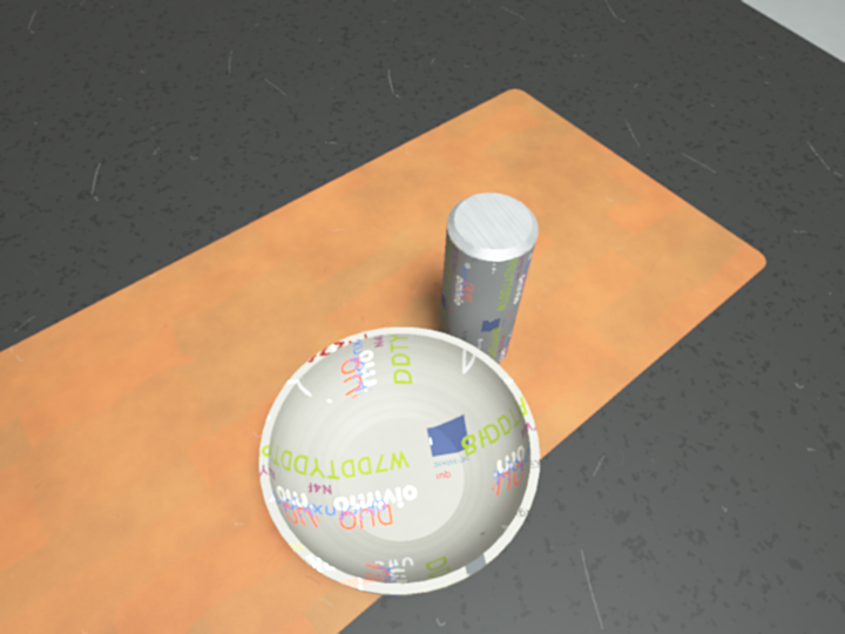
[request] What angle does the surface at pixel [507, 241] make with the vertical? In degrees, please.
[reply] 90°
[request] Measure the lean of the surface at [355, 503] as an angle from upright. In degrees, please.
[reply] 90°
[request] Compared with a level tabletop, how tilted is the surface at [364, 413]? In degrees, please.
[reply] 40°
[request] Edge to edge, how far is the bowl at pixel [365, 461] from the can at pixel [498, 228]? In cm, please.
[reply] 0.9 cm
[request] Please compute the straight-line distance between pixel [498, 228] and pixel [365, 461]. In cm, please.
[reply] 17.7 cm
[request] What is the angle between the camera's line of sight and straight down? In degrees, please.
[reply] 35°
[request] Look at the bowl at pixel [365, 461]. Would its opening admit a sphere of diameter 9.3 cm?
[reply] yes
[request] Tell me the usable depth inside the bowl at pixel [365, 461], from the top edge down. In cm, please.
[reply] 5.5 cm
